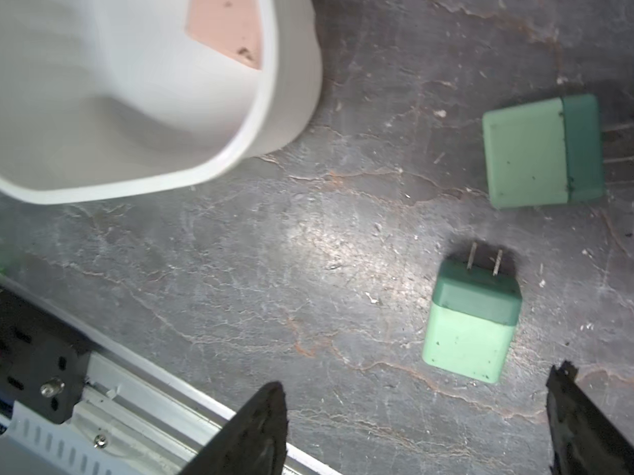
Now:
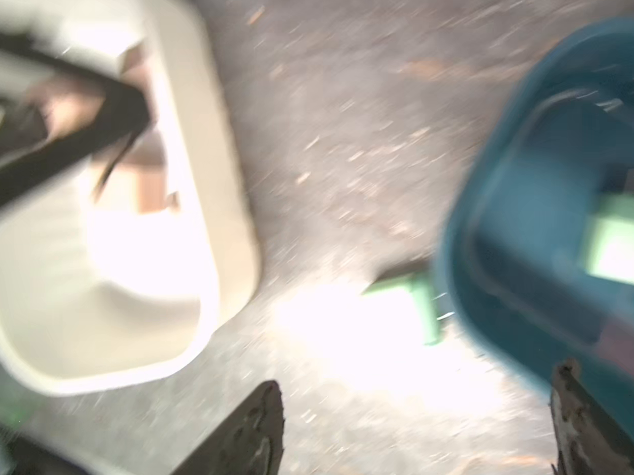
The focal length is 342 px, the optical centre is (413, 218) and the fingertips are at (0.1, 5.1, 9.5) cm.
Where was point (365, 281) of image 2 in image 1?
[477, 112]
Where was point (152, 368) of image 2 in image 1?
[168, 177]
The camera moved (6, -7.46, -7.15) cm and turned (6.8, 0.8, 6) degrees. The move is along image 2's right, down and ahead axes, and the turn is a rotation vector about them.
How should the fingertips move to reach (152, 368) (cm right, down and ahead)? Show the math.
Match in image 1: (168, 177)
Lens distortion: small, but non-square pixels can throw off triangulation
Depth ≈ 20.7 cm
Right of the camera ≈ -15.8 cm
Down from the camera ≈ 8.5 cm
From the fingertips = (right, down, depth) - fingertips = (-15.8, 8.5, 20.7) - (0.1, 5.1, 9.5) = (-15.9, 3.4, 11.2) cm
If I closed now, would that point be between the fingertips? no
